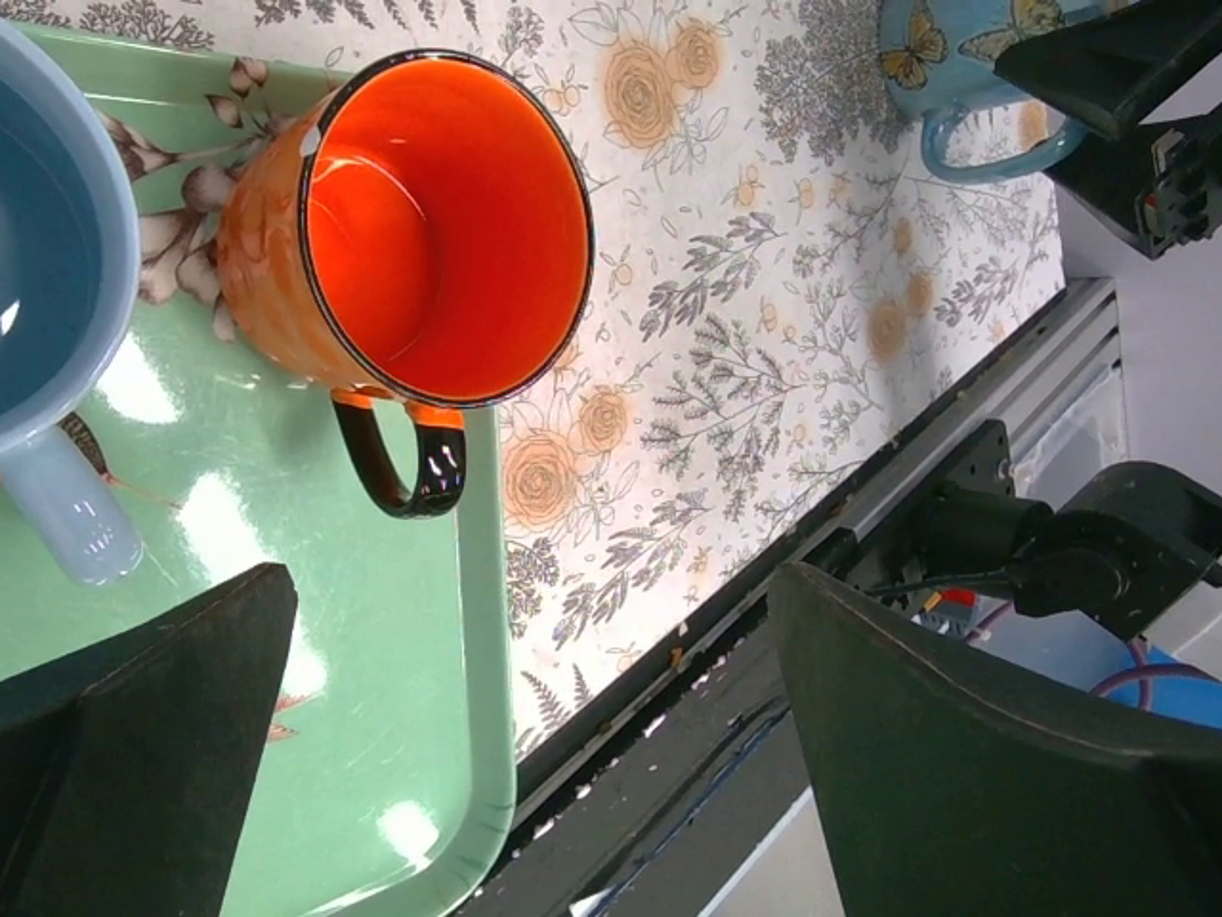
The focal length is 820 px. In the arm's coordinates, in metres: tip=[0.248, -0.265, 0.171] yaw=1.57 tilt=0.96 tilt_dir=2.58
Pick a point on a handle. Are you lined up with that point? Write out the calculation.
Handle: at (63, 497)
Where the gripper would land, going straight down: (261, 484)
Gap right in the image ≈ -0.066 m
Gap up in the image ≈ 0.010 m
Image right, in the arm's axes = (cos(yaw), sin(yaw)) = (cos(1.57), sin(1.57)) = (0.001, 1.000)
Image up, in the arm's axes = (-sin(yaw), cos(yaw)) = (-1.000, 0.001)
Move = gap right × image right + gap up × image up = -0.066 × (0.001, 1.000) + 0.010 × (-1.000, 0.001) = (-0.010, -0.066) m
Target = tip + move = (0.248, -0.265) + (-0.010, -0.066) = (0.238, -0.331) m
Distance to move = √((-0.010)² + (-0.066)²) = 0.067 m
Lined up (within 0.02 m)? 0.067 ≥ 0.02, so no
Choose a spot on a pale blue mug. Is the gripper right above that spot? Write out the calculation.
Pale blue mug: at (946, 37)
Where the gripper would land, going straight down: (261, 484)
Gap right in the image ≈ 0.353 m
Gap up in the image ≈ 0.215 m
Image right, in the arm's axes = (cos(yaw), sin(yaw)) = (cos(1.57), sin(1.57)) = (0.001, 1.000)
Image up, in the arm's axes = (-sin(yaw), cos(yaw)) = (-1.000, 0.001)
Move = gap right × image right + gap up × image up = 0.353 × (0.001, 1.000) + 0.215 × (-1.000, 0.001) = (-0.215, 0.353) m
Target = tip + move = (0.248, -0.265) + (-0.215, 0.353) = (0.033, 0.088) m
Distance to move = √((-0.215)² + 0.353²) = 0.413 m
Lined up (within 0.02 m)? 0.413 ≥ 0.02, so no
